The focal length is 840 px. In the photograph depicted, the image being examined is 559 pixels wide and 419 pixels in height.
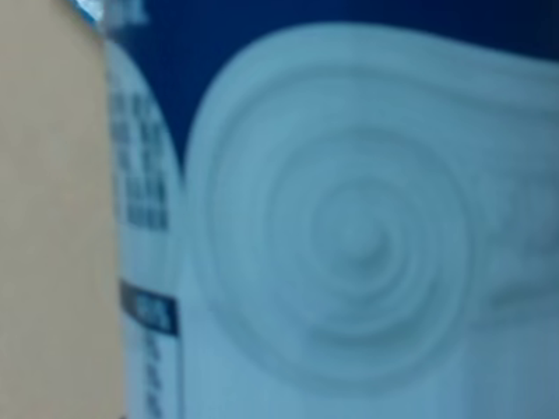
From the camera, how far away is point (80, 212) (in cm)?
30.5

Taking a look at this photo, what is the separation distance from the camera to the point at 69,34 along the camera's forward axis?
0.323 meters

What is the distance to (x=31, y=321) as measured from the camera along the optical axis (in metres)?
0.298

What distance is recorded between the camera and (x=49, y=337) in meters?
0.296

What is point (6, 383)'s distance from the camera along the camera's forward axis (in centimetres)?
29.4

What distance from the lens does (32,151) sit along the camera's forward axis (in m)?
0.314

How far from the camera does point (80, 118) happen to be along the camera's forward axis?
314 millimetres

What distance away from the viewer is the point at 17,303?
0.300 meters

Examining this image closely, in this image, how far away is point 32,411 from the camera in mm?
291
